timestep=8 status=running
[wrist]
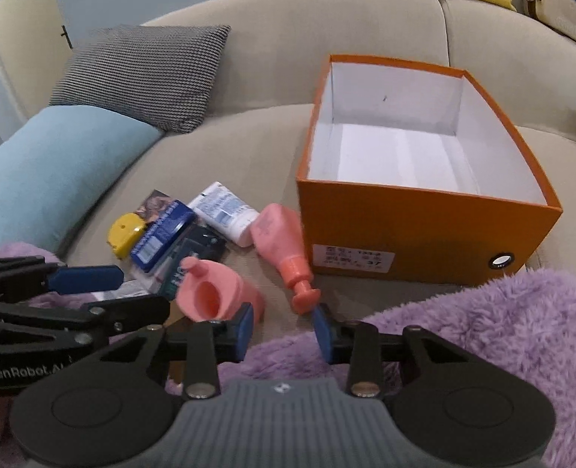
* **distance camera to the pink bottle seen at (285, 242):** 9.8 in
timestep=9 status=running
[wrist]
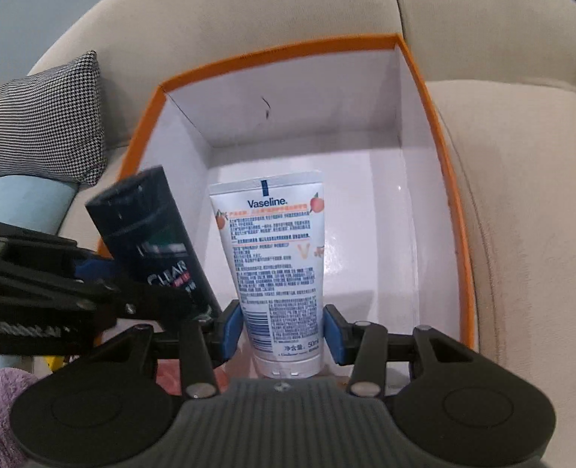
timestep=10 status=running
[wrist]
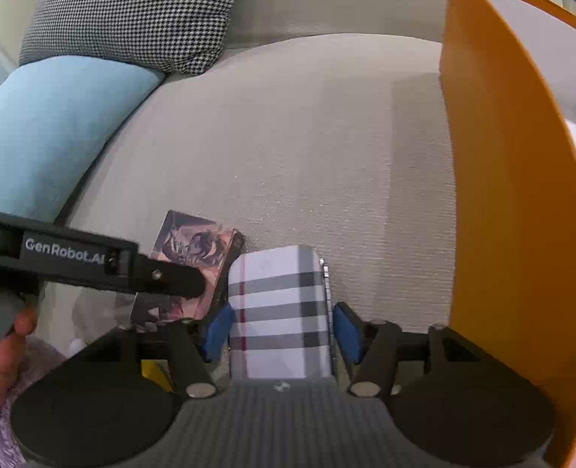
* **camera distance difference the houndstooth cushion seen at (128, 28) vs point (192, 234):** 4.3 in
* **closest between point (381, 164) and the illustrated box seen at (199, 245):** the illustrated box seen at (199, 245)
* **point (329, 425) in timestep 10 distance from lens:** 1.8 in
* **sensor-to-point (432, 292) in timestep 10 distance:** 5.6 in
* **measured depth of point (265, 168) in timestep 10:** 8.0 in
